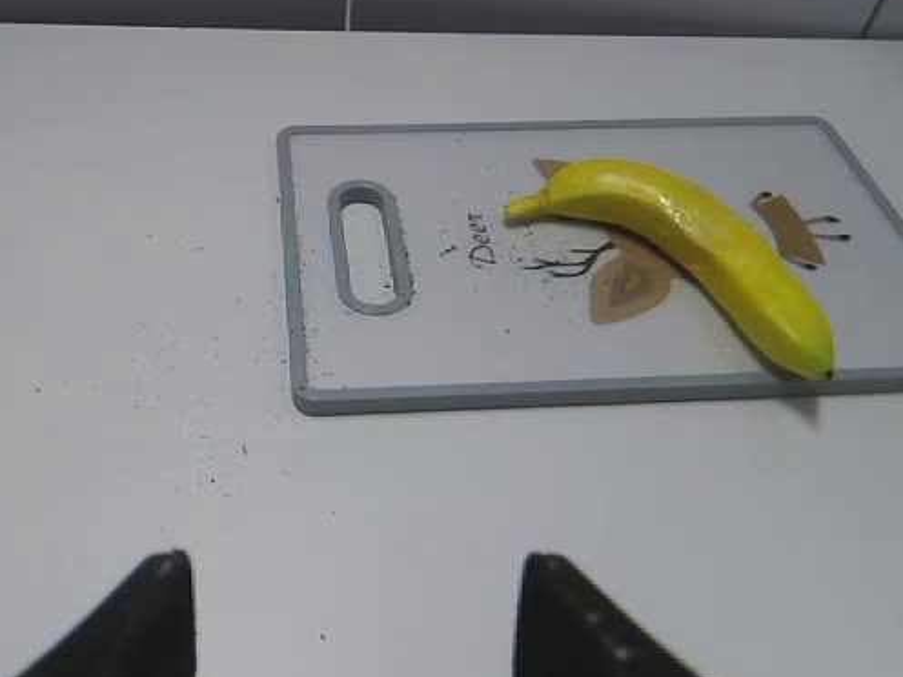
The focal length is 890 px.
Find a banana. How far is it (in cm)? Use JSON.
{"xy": [639, 199], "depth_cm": 49.4}
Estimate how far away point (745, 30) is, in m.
0.72
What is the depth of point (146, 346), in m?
0.45
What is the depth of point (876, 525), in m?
0.40
